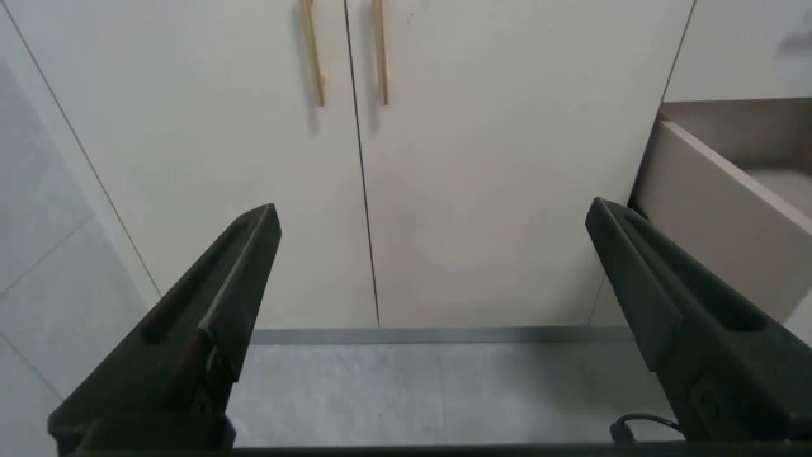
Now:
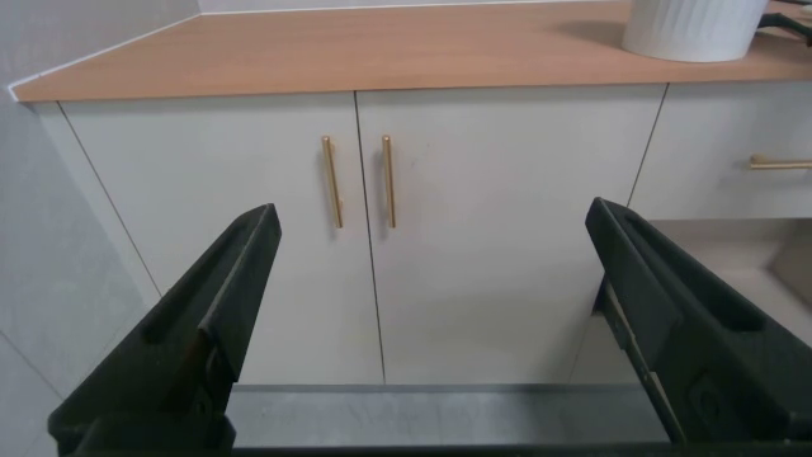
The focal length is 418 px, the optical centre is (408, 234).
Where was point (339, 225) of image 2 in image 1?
[321, 105]
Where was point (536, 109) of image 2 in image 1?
out of view
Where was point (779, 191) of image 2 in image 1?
out of view
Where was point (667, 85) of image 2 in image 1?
out of view
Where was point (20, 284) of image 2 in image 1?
out of view
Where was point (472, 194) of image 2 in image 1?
[480, 64]
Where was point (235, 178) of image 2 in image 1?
[195, 41]
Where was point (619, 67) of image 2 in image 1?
out of view
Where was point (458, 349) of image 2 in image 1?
[463, 282]
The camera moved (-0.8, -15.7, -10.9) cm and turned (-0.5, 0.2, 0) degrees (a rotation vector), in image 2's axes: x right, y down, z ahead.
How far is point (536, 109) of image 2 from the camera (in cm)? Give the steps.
Same point in image 1: out of view, so can't triangulate
Estimated depth: about 54.7 cm
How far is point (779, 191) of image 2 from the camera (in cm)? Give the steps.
Same point in image 1: out of view, so can't triangulate
Estimated depth: about 62.9 cm
